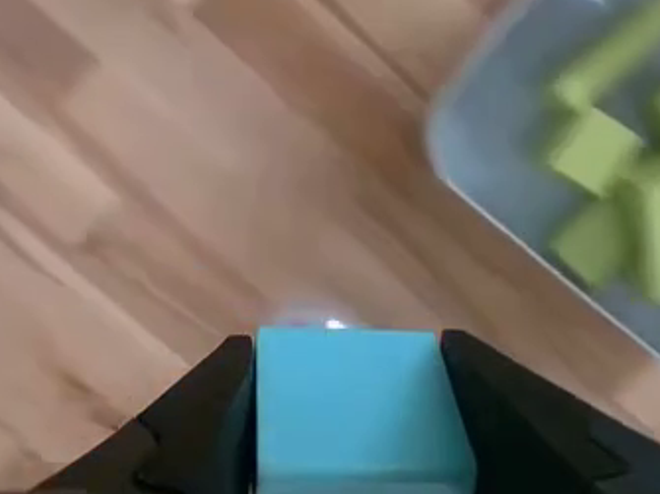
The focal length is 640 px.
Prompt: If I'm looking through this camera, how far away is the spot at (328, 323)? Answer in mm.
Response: 325 mm

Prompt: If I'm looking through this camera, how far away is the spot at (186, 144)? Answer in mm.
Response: 309 mm

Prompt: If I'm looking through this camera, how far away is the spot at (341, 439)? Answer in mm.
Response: 85 mm

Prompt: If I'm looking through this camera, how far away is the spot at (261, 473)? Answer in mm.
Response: 81 mm

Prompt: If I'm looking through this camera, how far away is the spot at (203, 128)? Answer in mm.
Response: 308 mm

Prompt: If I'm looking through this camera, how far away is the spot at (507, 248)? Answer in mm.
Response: 326 mm

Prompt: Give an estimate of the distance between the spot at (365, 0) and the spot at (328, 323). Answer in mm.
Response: 158 mm

